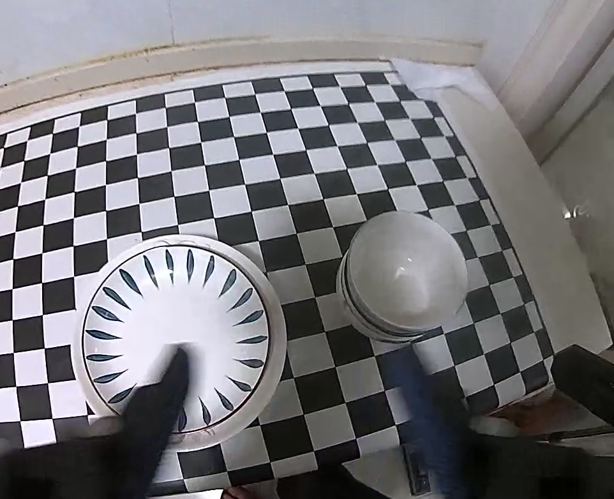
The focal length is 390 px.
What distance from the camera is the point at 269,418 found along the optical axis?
378 millimetres

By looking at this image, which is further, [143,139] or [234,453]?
[143,139]

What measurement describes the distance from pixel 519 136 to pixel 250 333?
0.567 m

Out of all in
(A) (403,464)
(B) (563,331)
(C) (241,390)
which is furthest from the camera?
(A) (403,464)

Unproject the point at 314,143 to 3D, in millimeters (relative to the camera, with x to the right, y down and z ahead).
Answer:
(12, -146, 527)

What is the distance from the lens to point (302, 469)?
1.188ft

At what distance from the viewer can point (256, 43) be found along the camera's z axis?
1.824 ft

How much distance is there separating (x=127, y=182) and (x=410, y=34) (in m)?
0.535

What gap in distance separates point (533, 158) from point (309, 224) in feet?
1.405

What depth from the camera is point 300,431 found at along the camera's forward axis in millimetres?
378

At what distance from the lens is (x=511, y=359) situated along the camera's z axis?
17.45 inches

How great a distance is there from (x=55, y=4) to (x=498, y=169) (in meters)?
0.708

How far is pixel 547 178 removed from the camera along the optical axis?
26.96 inches

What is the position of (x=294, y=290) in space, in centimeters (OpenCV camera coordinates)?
(-1.4, 4.6, 44.2)

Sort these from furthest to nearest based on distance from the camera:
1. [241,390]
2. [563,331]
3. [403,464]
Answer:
[403,464] > [563,331] > [241,390]

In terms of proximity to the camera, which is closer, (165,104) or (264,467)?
(264,467)

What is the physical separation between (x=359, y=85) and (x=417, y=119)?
10.9 cm

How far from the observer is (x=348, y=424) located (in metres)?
0.390

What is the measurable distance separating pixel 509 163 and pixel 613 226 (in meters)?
0.242

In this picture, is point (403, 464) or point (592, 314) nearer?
point (592, 314)

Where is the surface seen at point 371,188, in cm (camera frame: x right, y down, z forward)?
(8.5, -8.1, 51.1)

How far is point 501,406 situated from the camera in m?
0.417

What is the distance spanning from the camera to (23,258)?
0.402 meters
